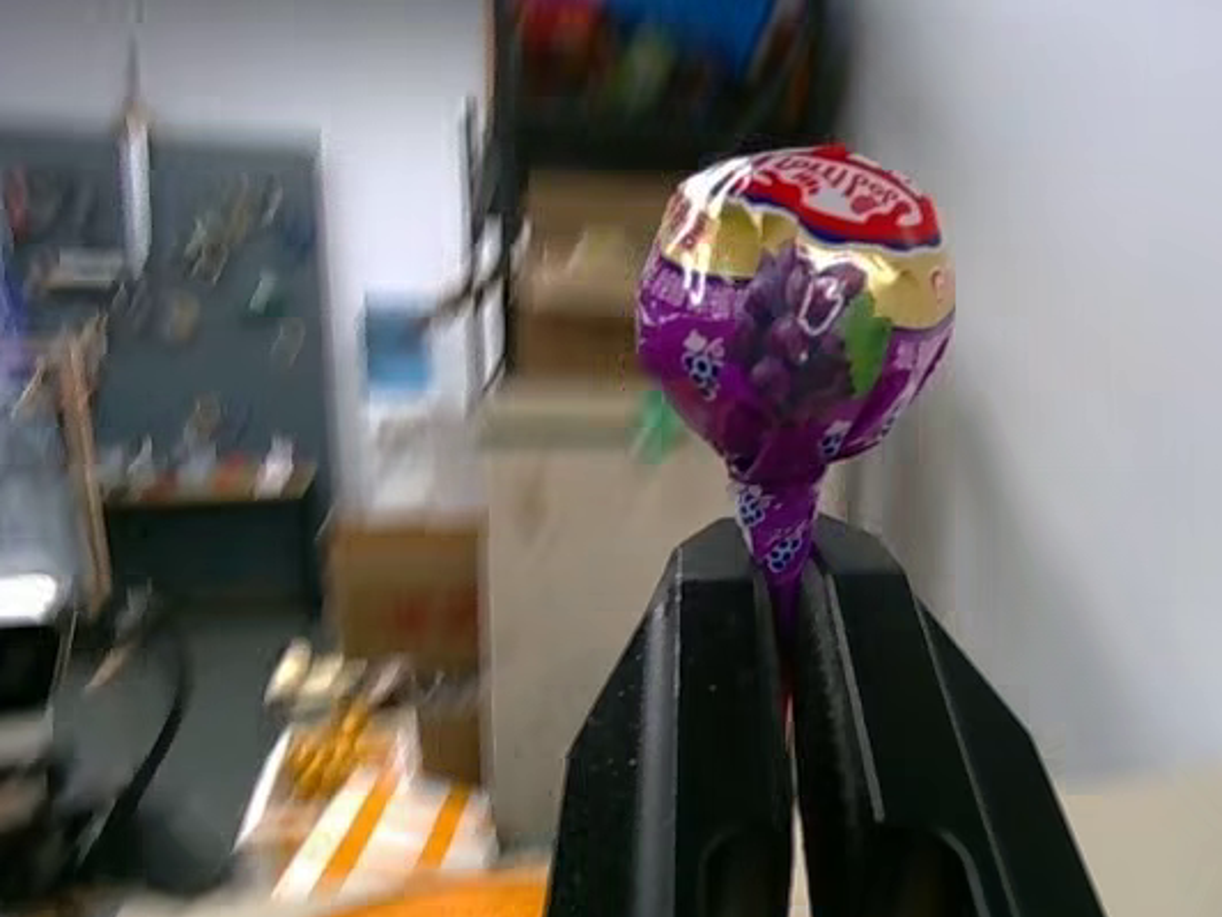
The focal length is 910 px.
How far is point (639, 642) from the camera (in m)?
0.075
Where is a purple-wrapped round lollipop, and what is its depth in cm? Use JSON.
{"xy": [800, 329], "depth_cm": 7.9}
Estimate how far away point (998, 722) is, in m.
0.067
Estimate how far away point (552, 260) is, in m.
0.902
